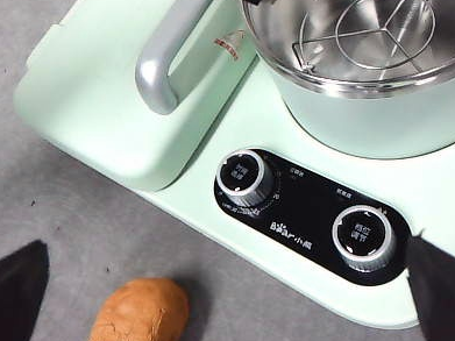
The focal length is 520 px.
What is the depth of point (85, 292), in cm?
42.3
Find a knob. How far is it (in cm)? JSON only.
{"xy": [363, 236], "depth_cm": 29.3}
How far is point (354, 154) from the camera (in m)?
0.333
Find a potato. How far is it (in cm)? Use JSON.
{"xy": [141, 320], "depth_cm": 34.8}
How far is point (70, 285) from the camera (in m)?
0.431
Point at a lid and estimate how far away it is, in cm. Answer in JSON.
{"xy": [346, 37], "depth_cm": 31.0}
